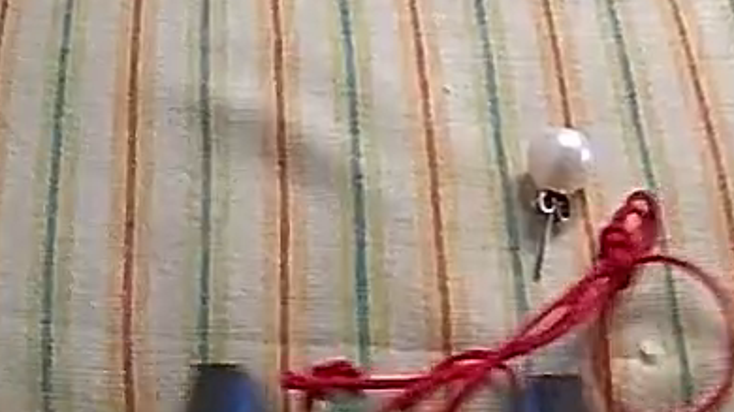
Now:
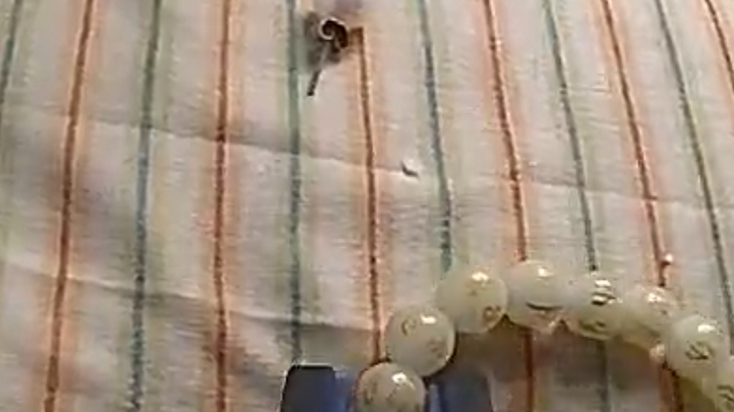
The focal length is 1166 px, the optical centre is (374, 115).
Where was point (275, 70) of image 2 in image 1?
[496, 251]
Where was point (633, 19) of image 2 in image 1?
out of view
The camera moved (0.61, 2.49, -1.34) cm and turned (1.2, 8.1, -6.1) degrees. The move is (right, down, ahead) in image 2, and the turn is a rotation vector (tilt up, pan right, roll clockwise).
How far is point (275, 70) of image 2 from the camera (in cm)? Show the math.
Same point in image 1: (496, 251)
Lens distortion: small
Without the rotation = (496, 251) rotated by (-1.2, -8.1, 6.1) degrees = (315, 279)
Shift in y = 279 - 70 = 209 px
Pixels from centre = 279 - 115 = 164 px
Depth = (focal length * move down - pixels from centre * move ahead) / shift = (1166 * 2.49 - 164 * (-1.34)) / 209 = (2903.34 - (-219.76)) / 209 = 3123.1 / 209 = 14.9 cm
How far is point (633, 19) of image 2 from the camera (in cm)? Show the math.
Same point in image 1: out of view, so can't triangulate
Depth ≈ 17.0 cm
